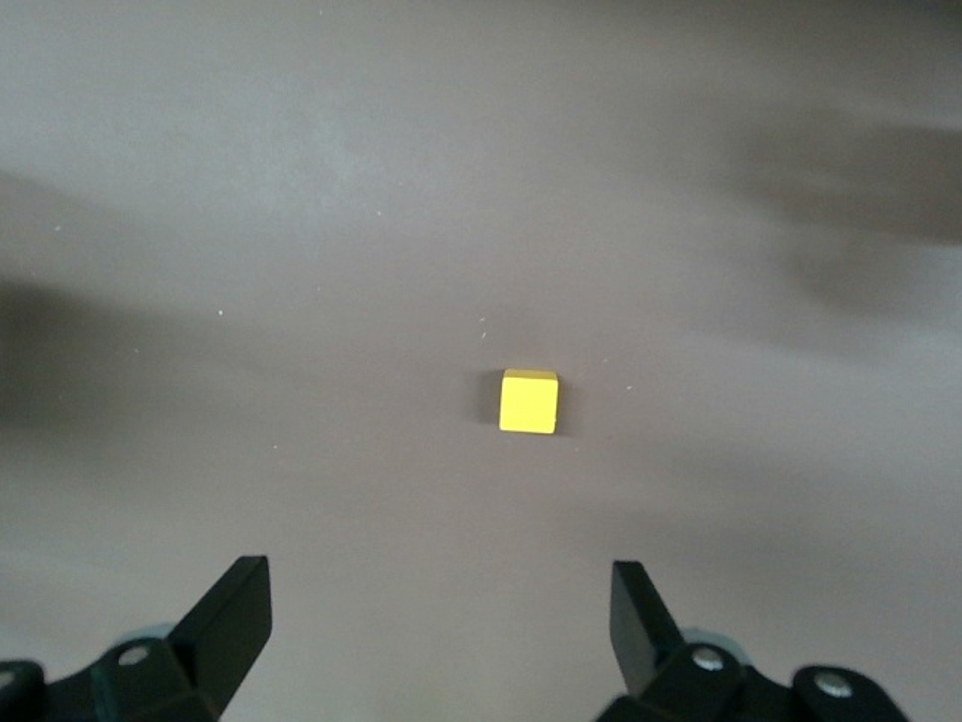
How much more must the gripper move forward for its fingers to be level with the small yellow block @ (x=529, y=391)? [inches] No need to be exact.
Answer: 14 in.
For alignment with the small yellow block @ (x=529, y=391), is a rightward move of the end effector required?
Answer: Yes.
